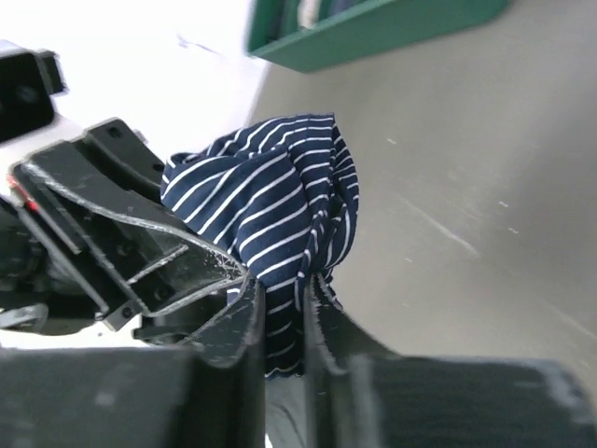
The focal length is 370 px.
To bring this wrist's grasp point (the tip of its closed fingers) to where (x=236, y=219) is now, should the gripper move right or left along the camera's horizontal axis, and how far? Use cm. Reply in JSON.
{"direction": "left", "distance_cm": 1.9}

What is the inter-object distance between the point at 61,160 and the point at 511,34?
12.67 inches

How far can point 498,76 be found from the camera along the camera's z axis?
0.934ft

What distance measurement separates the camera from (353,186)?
14.4cm

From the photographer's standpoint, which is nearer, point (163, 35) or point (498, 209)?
point (498, 209)

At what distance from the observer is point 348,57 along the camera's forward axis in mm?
412

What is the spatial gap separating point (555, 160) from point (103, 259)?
0.943 feet

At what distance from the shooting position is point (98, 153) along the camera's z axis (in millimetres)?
192

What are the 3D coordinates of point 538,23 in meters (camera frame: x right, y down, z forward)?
(0.177, -0.149, 0.265)

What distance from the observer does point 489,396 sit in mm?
32

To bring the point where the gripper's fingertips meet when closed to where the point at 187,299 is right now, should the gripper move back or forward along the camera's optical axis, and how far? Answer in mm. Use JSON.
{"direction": "forward", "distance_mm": 33}

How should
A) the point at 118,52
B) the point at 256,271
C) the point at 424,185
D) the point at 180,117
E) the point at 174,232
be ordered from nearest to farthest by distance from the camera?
the point at 256,271, the point at 174,232, the point at 424,185, the point at 118,52, the point at 180,117

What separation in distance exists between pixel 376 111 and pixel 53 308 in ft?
1.125

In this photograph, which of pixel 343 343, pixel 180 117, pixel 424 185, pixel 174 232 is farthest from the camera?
pixel 180 117

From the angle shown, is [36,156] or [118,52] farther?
[118,52]

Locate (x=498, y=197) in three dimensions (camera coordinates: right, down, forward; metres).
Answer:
(0.151, -0.022, 0.273)

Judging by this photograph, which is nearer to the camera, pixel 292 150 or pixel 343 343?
pixel 343 343

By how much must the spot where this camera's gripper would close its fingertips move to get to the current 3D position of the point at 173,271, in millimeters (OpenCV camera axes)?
(-59, 2, 36)

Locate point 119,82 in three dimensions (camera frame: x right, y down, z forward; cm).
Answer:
(-28.7, -23.2, 58.3)

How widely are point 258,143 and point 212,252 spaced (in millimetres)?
51

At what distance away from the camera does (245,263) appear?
0.129 m

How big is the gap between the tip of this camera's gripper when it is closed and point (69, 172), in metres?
0.119

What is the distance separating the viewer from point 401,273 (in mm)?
335

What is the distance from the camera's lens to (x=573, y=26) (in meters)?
0.247

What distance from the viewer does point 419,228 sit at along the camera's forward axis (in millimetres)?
325

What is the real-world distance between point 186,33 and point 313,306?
2.032ft

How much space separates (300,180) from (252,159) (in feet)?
0.062
